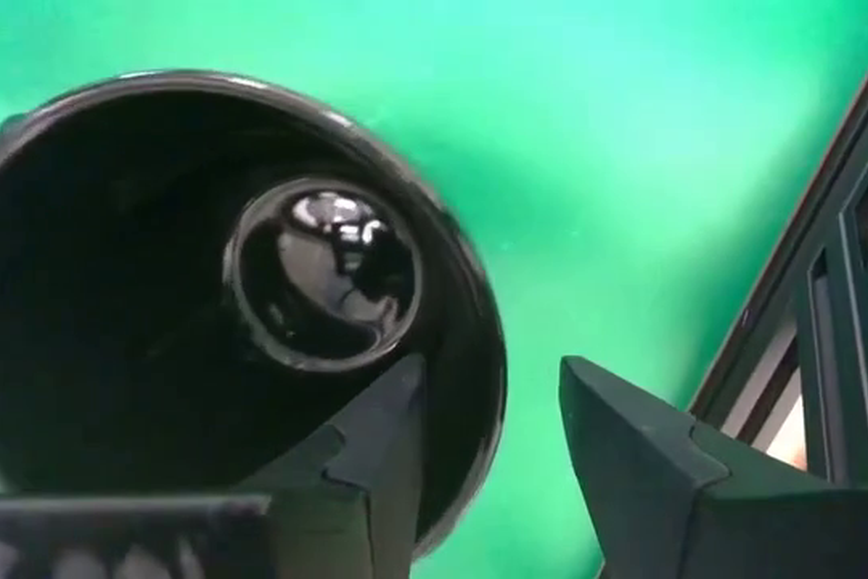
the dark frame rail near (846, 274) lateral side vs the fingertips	right
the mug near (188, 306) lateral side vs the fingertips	left
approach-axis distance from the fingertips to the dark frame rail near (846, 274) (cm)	4.7
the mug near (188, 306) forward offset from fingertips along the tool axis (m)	0.050
